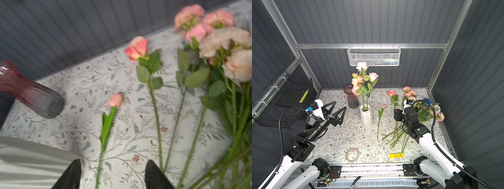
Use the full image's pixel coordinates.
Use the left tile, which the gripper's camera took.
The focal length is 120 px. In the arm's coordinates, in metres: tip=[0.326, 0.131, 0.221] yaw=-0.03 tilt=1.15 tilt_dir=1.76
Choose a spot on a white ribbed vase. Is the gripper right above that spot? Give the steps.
White ribbed vase: pixel (10, 160)
Where the gripper would land: (157, 181)
Offset right in the picture ≈ -0.185 m
Offset up in the picture ≈ 0.021 m
Picture right, in the arm's axes = (cos(yaw), sin(yaw)) = (cos(-0.03), sin(-0.03)) = (1.000, -0.030)
Picture up, in the arm's axes = (-sin(yaw), cos(yaw)) = (0.030, 1.000)
Move = offset right * picture right + offset up * picture up = -0.185 * (1.000, -0.030) + 0.021 * (0.030, 1.000) = (-0.184, 0.027) m
Target = tip + move = (0.326, 0.131) + (-0.184, 0.027) = (0.142, 0.158) m
Length of the move = sqrt((-0.184)^2 + 0.027^2) = 0.186 m
Lined up (within 0.02 m)? 0.186 >= 0.02, so no
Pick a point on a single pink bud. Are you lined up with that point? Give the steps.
Single pink bud: pixel (116, 99)
Where the gripper would land: (157, 181)
Offset right in the picture ≈ -0.071 m
Offset up in the picture ≈ 0.186 m
Picture right, in the arm's axes = (cos(yaw), sin(yaw)) = (cos(-0.03), sin(-0.03)) = (1.000, -0.030)
Picture up, in the arm's axes = (-sin(yaw), cos(yaw)) = (0.030, 1.000)
Move = offset right * picture right + offset up * picture up = -0.071 * (1.000, -0.030) + 0.186 * (0.030, 1.000) = (-0.065, 0.188) m
Target = tip + move = (0.326, 0.131) + (-0.065, 0.188) = (0.261, 0.319) m
Length of the move = sqrt((-0.065)^2 + 0.188^2) = 0.199 m
Lined up (within 0.02 m)? 0.199 >= 0.02, so no
